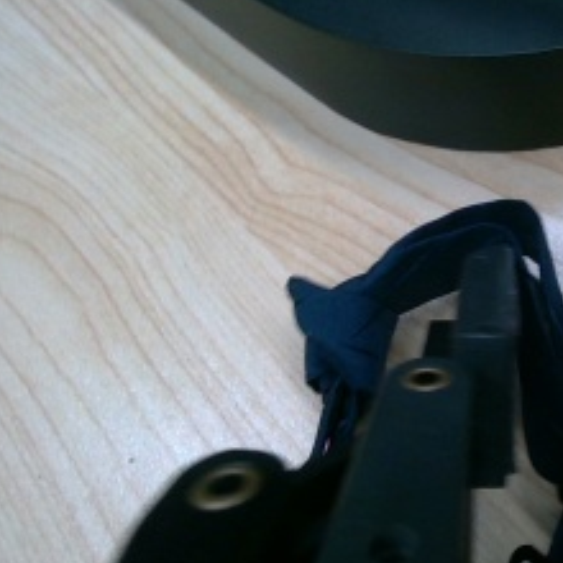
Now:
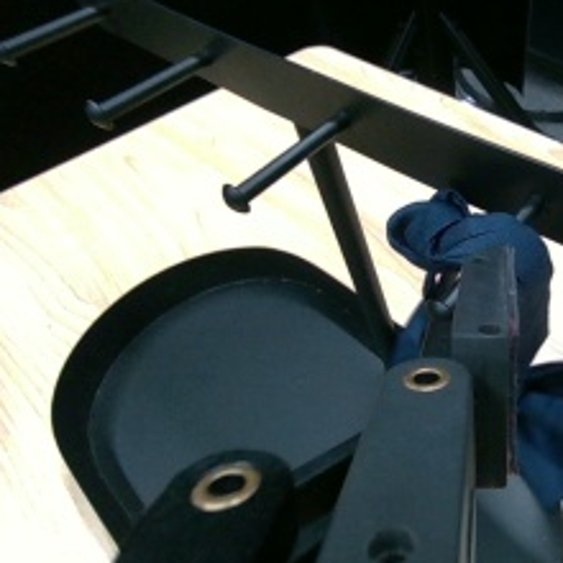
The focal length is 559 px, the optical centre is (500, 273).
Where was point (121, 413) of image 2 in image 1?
out of view
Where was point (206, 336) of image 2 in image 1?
out of view
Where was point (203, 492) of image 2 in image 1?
on the gripper
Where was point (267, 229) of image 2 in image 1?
out of view
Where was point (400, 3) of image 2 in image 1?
out of view
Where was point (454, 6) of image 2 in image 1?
out of view
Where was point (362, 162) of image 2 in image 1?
out of view
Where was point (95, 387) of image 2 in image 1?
out of view
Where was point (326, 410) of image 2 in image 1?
out of view
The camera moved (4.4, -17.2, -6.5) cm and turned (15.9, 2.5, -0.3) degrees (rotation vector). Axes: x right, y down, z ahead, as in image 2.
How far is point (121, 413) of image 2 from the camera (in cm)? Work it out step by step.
Same point in image 1: out of view, so can't triangulate
Estimated depth ≈ 30.5 cm
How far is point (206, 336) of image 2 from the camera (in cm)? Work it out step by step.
Same point in image 1: out of view, so can't triangulate
Estimated depth ≈ 33.7 cm
